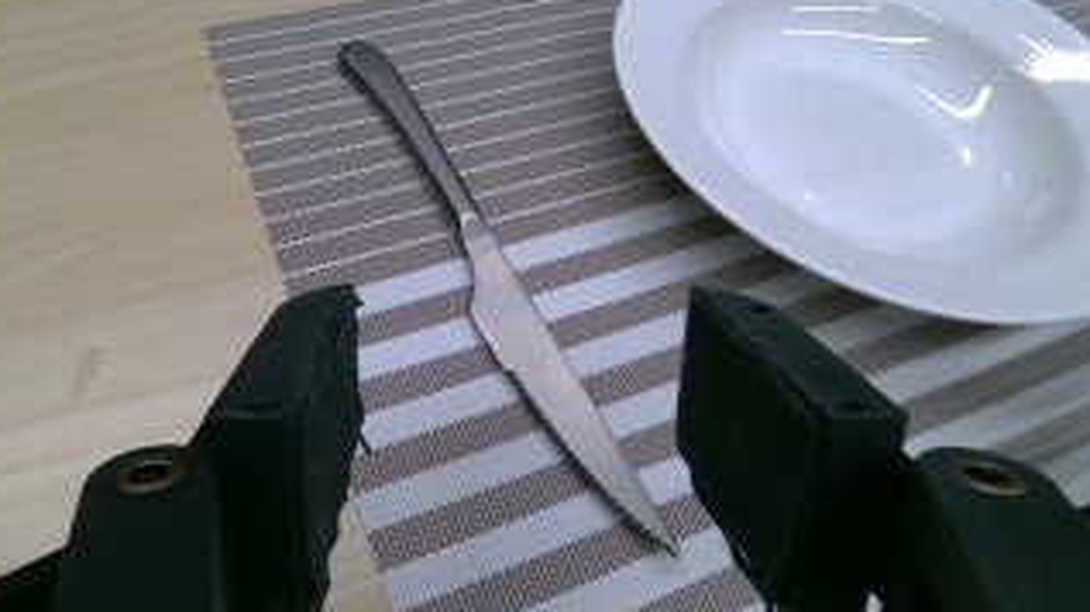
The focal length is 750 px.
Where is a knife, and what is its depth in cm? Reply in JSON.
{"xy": [500, 290], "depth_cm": 24.8}
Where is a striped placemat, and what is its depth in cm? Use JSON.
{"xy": [489, 555], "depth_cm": 20.3}
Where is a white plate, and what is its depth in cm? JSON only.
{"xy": [916, 104], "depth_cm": 31.5}
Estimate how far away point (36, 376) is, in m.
0.220
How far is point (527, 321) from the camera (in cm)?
24.1
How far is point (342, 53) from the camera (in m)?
0.304
